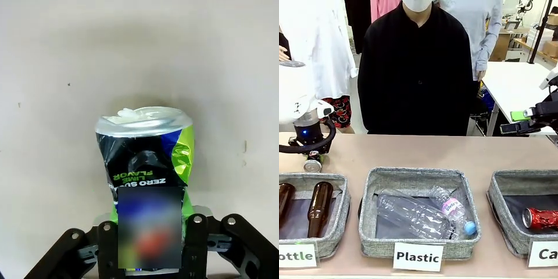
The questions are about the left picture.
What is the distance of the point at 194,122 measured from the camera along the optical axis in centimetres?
15.7

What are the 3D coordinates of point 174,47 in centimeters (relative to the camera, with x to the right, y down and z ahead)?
(2.5, -6.7, 14.2)

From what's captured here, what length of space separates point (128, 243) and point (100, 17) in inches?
5.95

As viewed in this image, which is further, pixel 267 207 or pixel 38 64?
pixel 267 207

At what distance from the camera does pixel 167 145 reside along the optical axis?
108mm

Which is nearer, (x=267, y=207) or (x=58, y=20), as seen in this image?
(x=58, y=20)

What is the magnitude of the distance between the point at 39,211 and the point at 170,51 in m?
0.20

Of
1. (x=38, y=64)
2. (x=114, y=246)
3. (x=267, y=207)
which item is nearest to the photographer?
(x=114, y=246)

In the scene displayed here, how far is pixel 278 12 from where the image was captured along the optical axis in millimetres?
122

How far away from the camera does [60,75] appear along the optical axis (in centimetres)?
15.5

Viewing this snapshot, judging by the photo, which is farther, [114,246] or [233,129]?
[233,129]

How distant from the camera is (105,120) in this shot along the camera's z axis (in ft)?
0.39

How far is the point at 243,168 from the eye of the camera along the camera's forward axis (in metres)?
0.16

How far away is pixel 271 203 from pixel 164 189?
139mm

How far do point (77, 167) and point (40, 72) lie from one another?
0.09 metres

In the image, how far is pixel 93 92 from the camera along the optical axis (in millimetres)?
157

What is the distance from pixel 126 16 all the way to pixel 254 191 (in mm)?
184

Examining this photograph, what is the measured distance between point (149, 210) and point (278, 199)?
151 mm

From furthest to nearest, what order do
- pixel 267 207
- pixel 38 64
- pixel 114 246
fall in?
pixel 267 207, pixel 38 64, pixel 114 246

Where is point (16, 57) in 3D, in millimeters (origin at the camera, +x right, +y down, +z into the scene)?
(-108, -72, 152)

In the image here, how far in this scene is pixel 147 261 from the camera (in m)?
0.08

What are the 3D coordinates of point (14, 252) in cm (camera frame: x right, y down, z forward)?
(-17.8, 15.9, 22.9)

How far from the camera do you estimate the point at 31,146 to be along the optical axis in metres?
0.18
